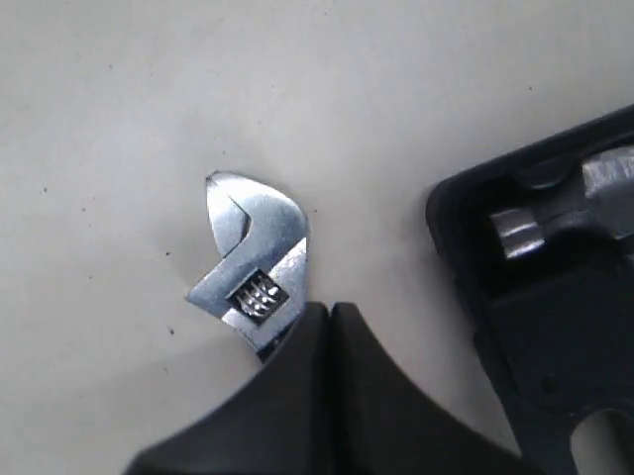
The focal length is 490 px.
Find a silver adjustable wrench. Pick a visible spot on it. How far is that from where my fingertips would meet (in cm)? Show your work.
Where the fingertips would meet: pixel (322, 353), depth ≈ 12.0 cm
Silver adjustable wrench: pixel (252, 258), depth ≈ 17.7 cm
Ahead = object depth - fingertip depth = 17.7 - 12.0 = 5.7 cm
Right of the fingertips ≈ -2.5 cm
Down from the fingertips ≈ -1.8 cm
Distance = √(ahead² + right² + down²) = √(5.7² + (-2.5)² + (-1.8)²) = 6.5 cm
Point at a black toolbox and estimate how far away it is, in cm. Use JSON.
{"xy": [555, 327], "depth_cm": 15.6}
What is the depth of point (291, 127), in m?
0.17
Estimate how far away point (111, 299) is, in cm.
17.7
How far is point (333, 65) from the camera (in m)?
0.17
